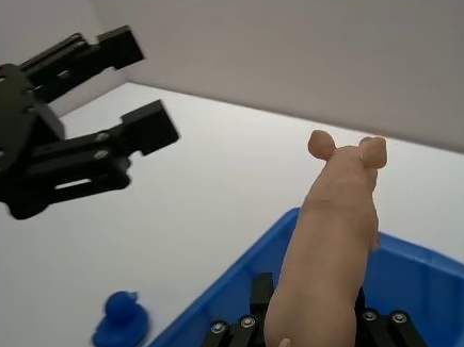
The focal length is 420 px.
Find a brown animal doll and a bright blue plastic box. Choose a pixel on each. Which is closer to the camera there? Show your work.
Brown animal doll: at (310, 324), depth ≈ 12.7 cm
Bright blue plastic box: at (450, 299), depth ≈ 29.6 cm
Depths: 12.7 < 29.6
Closer to the camera: brown animal doll
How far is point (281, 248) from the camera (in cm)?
35.6
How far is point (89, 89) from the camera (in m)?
0.88
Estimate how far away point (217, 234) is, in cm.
47.7
